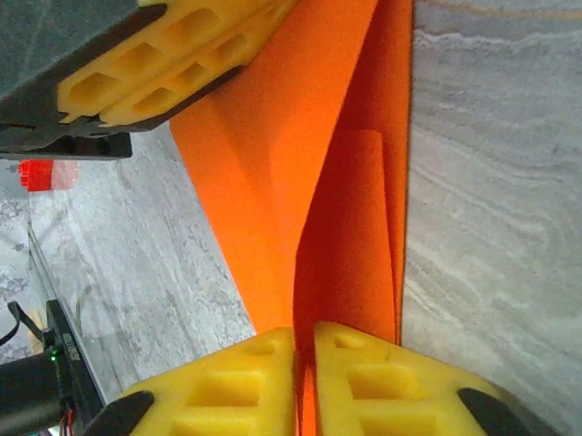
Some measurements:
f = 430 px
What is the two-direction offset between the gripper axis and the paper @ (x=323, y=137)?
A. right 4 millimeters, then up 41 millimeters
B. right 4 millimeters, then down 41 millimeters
A. right 4 millimeters, then up 41 millimeters
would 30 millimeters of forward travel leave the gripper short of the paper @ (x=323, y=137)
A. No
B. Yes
A. No
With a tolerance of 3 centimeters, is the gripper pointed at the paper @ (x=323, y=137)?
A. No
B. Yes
A. No
